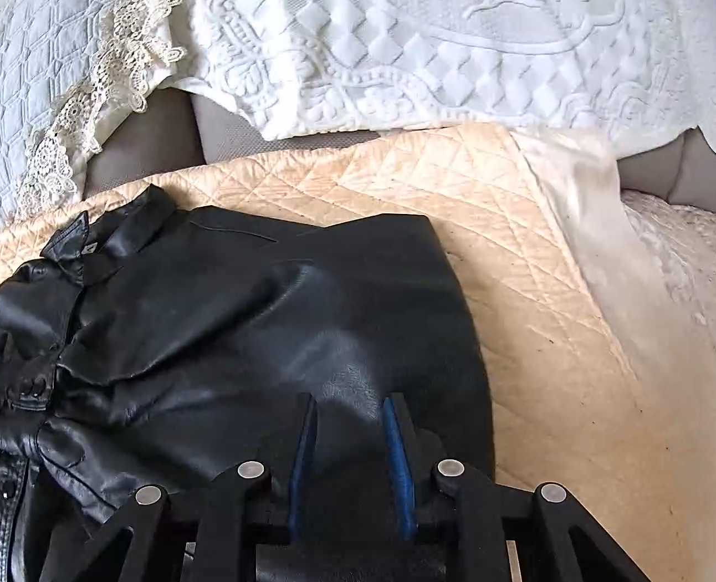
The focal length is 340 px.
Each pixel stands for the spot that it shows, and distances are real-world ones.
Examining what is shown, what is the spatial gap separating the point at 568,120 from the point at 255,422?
0.400 meters

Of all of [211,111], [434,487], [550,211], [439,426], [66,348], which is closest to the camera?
[434,487]

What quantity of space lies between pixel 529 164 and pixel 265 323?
248 millimetres

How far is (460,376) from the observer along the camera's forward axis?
14.5 cm

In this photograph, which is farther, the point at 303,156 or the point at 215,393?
the point at 303,156

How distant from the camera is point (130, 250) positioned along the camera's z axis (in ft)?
0.881

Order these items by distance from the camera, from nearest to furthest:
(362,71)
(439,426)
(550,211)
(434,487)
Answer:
(434,487) → (439,426) → (550,211) → (362,71)

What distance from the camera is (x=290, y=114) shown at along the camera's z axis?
0.293m

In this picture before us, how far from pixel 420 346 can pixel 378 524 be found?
0.278ft

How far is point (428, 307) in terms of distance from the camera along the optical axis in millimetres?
177

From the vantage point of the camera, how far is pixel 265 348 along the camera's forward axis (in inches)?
7.09

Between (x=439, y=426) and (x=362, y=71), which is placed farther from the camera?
(x=362, y=71)

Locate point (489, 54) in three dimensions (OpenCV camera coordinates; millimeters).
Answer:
(134, -243, 268)

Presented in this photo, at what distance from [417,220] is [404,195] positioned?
6.6 centimetres

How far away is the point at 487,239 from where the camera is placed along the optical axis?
0.794ft

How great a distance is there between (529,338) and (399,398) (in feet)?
0.388

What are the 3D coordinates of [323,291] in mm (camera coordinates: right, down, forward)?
(-19, 0, 189)

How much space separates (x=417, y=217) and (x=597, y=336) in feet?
0.490

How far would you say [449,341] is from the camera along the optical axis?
0.160 metres

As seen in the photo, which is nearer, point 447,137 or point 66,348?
point 66,348

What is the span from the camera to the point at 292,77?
0.278 m

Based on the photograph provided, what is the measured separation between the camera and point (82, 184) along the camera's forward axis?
11.73 inches

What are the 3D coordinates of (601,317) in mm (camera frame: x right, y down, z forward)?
(167, 15, 191)
